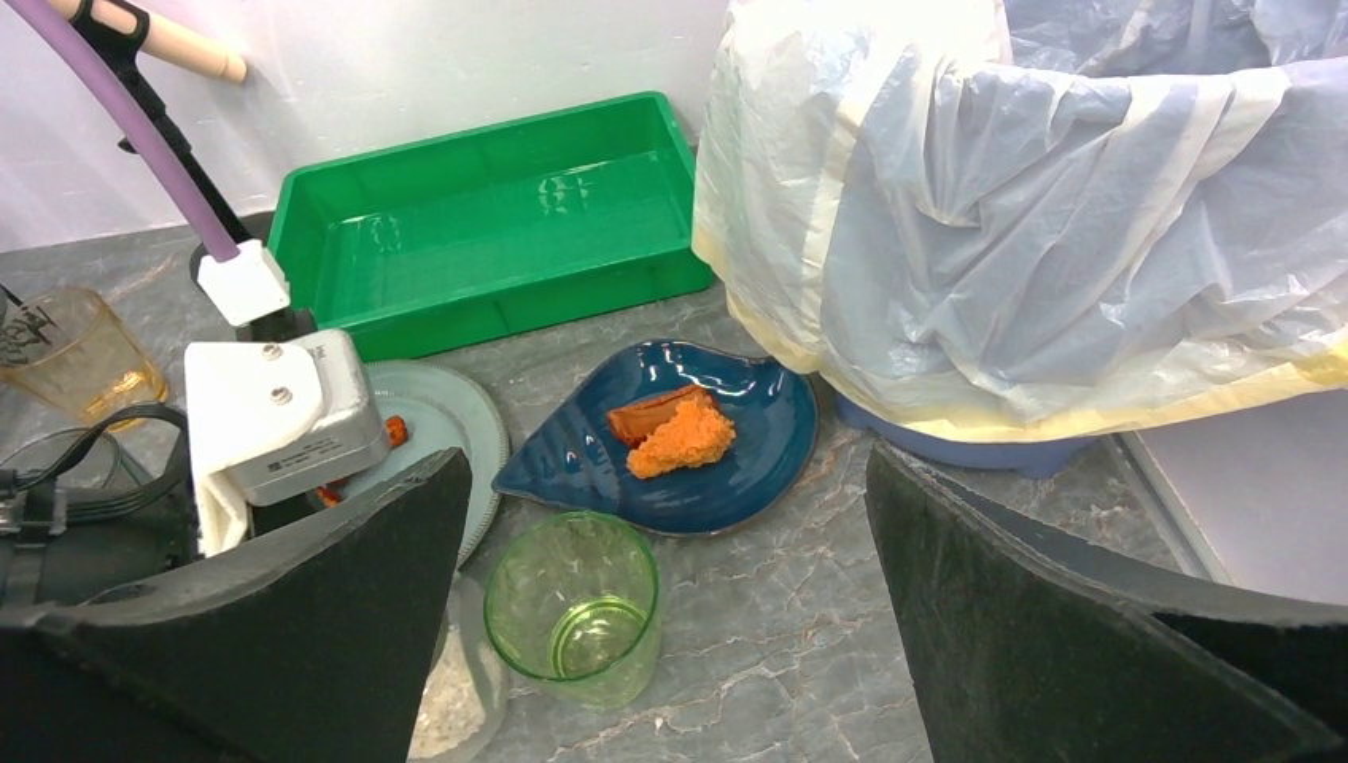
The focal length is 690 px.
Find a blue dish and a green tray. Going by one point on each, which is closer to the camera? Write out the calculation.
Blue dish: at (568, 472), depth ≈ 45.3 cm
Green tray: at (484, 234), depth ≈ 65.3 cm
Compare the depths: 45.3 < 65.3
Answer: blue dish
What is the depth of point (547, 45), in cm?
63.6
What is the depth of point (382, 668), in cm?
10.5
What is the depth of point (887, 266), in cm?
30.4
